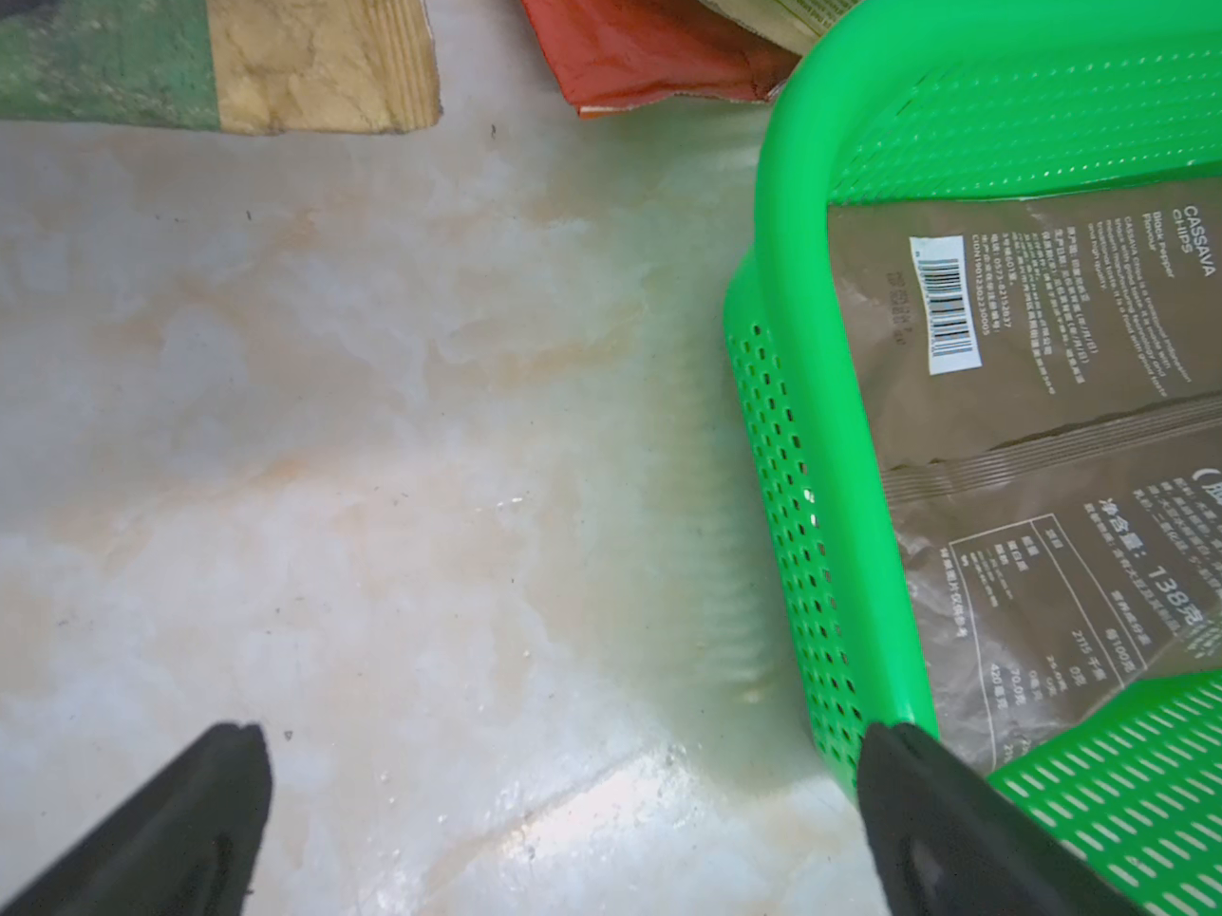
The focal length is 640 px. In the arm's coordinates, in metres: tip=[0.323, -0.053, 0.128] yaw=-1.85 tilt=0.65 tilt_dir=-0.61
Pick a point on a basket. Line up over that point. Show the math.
Basket: pixel (1025, 79)
Going straight down, the gripper lands at: (458, 595)
Gap right in the image ≈ 0.149 m
Gap up in the image ≈ 0.138 m
Image right, in the arm's axes = (cos(yaw), sin(yaw)) = (cos(-1.85), sin(-1.85)) = (-0.276, -0.961)
Image up, in the arm's axes = (-sin(yaw), cos(yaw)) = (0.961, -0.276)
Move = gap right × image right + gap up × image up = 0.149 × (-0.276, -0.961) + 0.138 × (0.961, -0.276) = (0.091, -0.181) m
Target = tip + move = (0.323, -0.053) + (0.091, -0.181) = (0.414, -0.234) m
Length of the move = √(0.091² + (-0.181)²) = 0.203 m
Lined up already (within 0.02 m)? 0.203 ≥ 0.02, so no
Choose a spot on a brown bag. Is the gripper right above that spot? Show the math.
Brown bag: pixel (1152, 451)
Going straight down, the gripper lands at: (458, 595)
Gap right in the image ≈ 0.265 m
Gap up in the image ≈ 0.043 m
Image right, in the arm's axes = (cos(yaw), sin(yaw)) = (cos(-1.85), sin(-1.85)) = (-0.276, -0.961)
Image up, in the arm's axes = (-sin(yaw), cos(yaw)) = (0.961, -0.276)
Move = gap right × image right + gap up × image up = 0.265 × (-0.276, -0.961) + 0.043 × (0.961, -0.276) = (-0.032, -0.267) m
Target = tip + move = (0.323, -0.053) + (-0.032, -0.267) = (0.291, -0.320) m
Length of the move = √((-0.032)² + (-0.267)²) = 0.269 m
Lined up (within 0.02 m)? 0.269 ≥ 0.02, so no
